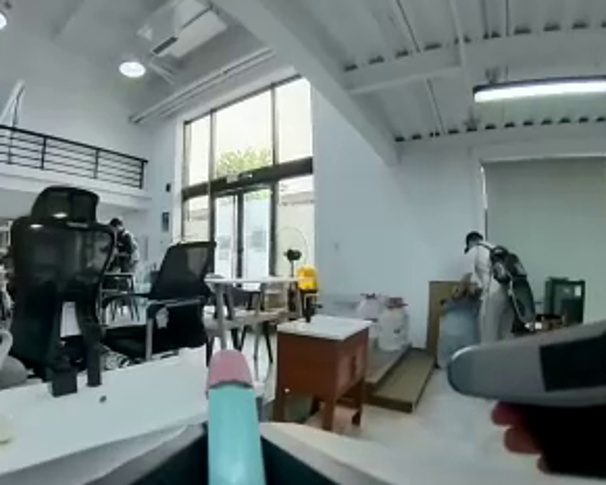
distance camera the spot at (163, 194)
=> 599.5 cm.
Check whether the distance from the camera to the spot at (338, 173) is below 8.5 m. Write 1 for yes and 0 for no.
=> 1
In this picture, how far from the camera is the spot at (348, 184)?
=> 462.2 cm.
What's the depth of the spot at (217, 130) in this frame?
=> 593.4 cm.
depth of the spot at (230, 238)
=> 567.5 cm.
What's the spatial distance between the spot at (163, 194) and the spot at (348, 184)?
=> 375.4 cm.
